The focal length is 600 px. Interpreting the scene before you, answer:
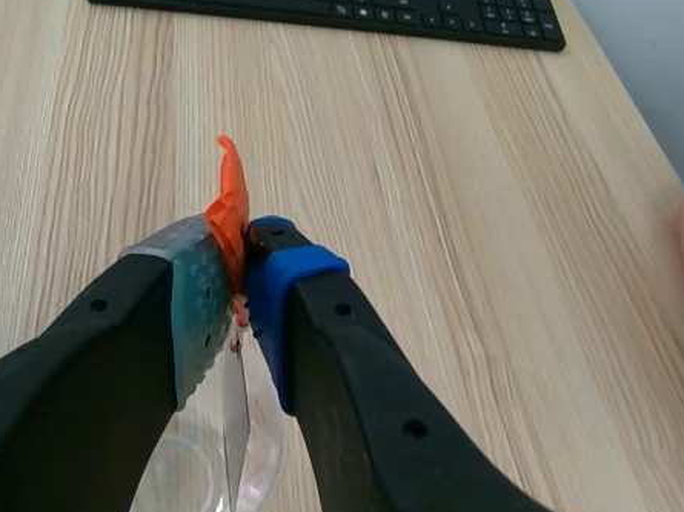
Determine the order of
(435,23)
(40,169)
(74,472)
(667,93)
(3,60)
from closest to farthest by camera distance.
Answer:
(74,472) < (40,169) < (3,60) < (435,23) < (667,93)

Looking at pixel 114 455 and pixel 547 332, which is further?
pixel 547 332

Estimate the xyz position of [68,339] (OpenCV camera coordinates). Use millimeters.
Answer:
(-36, 11, 77)

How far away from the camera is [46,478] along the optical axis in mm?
69

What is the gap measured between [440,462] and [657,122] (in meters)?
0.723

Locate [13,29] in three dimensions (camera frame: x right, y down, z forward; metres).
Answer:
(-0.241, -0.165, 0.412)

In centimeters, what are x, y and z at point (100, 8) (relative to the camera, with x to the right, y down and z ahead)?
(-18.8, -19.3, 44.4)

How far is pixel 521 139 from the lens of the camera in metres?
0.474

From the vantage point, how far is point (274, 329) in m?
0.108

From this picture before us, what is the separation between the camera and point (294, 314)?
101 mm

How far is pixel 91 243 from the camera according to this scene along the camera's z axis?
340mm

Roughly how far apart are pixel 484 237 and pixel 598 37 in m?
0.371

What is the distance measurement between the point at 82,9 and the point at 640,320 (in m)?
0.456

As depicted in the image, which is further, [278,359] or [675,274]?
[675,274]

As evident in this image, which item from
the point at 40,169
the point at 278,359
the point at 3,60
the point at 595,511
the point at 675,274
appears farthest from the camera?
the point at 675,274

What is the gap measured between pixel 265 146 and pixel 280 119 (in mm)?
30

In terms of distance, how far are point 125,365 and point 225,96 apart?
368mm

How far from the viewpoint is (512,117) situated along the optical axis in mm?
485

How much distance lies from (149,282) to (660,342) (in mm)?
386

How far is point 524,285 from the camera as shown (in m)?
0.398

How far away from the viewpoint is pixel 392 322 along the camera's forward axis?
0.361m

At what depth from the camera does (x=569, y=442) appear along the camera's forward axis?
34.6cm

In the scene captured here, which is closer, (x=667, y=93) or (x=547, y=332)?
(x=547, y=332)
